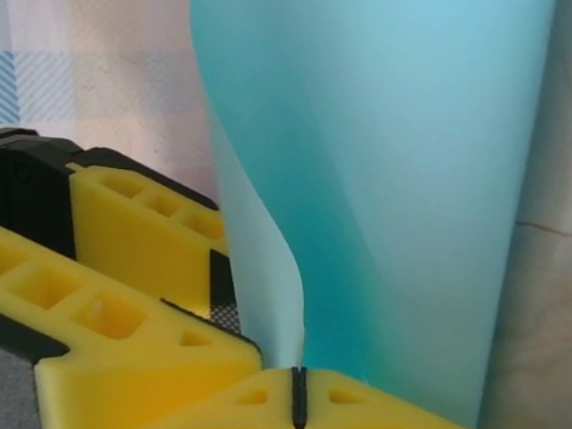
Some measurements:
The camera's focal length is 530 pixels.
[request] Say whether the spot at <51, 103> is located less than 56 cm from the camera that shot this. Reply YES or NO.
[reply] YES
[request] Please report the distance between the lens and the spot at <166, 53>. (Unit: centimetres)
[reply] 17 cm
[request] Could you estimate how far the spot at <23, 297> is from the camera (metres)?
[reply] 0.09 m
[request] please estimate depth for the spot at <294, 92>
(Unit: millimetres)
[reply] 108 mm
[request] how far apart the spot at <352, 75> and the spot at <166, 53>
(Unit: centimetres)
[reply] 10 cm
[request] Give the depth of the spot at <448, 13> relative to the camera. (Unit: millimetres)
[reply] 71 mm
